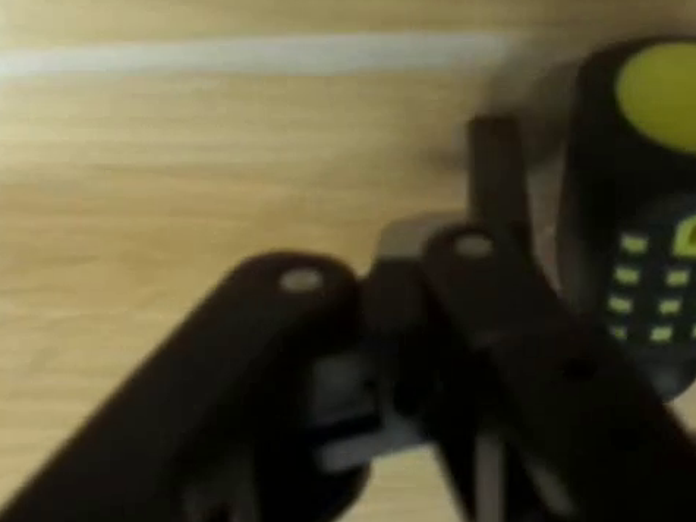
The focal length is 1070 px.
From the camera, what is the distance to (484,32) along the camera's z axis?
167 mm

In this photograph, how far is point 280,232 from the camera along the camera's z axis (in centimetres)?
19.5

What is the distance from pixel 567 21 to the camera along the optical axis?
16.5 cm

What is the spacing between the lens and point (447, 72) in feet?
0.565
